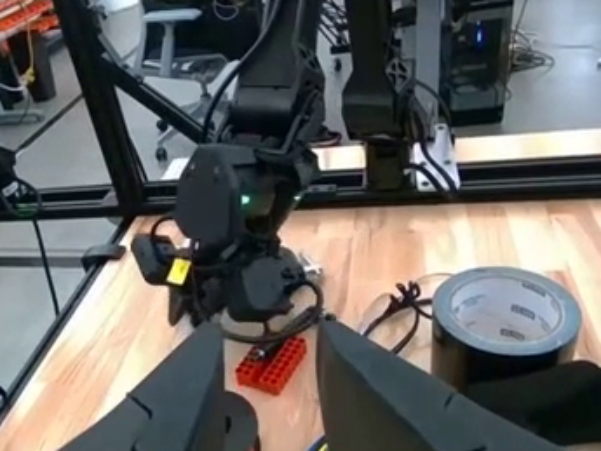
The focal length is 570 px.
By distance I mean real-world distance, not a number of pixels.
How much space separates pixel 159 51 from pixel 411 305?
242.1 cm

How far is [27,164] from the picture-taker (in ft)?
9.805

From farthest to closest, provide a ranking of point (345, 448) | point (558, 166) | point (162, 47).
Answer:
point (162, 47), point (558, 166), point (345, 448)

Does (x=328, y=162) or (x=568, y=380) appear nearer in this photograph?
(x=568, y=380)

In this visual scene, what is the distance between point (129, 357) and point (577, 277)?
458mm

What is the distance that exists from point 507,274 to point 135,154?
0.521 metres

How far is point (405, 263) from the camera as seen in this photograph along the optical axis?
65.3 cm

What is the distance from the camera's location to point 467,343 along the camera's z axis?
44.1 centimetres

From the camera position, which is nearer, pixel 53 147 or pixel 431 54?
pixel 431 54

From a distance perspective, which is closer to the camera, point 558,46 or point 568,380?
point 568,380

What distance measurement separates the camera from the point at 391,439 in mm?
72

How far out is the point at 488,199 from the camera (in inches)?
29.03

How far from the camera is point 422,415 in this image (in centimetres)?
7.0

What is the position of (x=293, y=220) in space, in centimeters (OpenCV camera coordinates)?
(-1.2, -0.7, 75.9)

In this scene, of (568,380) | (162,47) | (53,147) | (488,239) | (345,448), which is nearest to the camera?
(345,448)

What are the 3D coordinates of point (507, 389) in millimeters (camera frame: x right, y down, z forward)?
(146, 117, 423)

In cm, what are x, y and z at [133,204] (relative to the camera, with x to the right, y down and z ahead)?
(-24.8, -3.1, 81.1)

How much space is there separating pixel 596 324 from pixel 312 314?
254mm

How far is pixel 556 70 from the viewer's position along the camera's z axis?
317.1cm

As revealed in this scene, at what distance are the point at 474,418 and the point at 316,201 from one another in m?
0.703

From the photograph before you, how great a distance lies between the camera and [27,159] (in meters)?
3.063

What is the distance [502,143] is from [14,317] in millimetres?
1720

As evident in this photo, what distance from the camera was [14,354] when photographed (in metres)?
1.720
